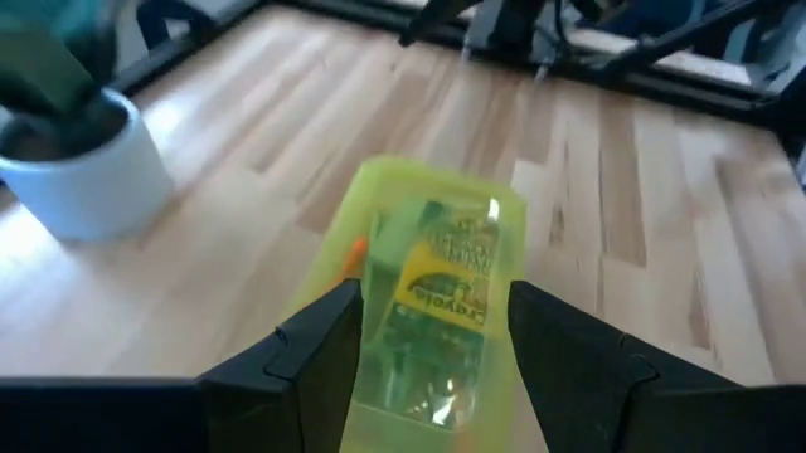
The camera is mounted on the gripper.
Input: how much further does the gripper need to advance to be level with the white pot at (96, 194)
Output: Something like 17.6 cm.
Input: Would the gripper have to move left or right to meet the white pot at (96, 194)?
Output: The white pot at (96, 194)? left.
